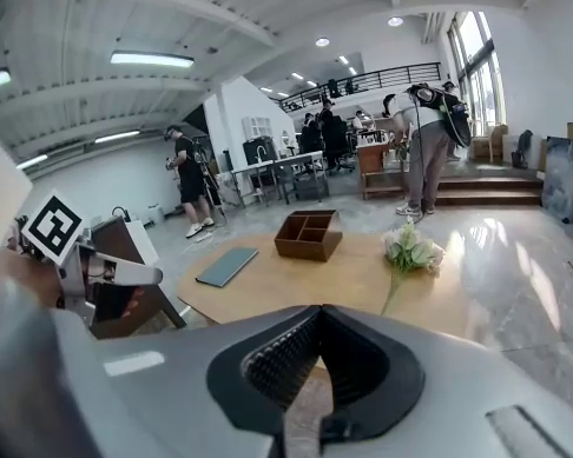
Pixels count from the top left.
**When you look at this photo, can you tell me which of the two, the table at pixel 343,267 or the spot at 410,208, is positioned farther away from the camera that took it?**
The spot at 410,208, it's more distant.

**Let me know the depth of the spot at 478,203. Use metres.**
Depth: 1.218m.

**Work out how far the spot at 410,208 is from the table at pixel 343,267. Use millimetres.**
About 1489mm.

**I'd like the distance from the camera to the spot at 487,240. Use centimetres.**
About 79.3cm from the camera.

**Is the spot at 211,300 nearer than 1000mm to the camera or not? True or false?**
true

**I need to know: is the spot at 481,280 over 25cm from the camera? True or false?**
true

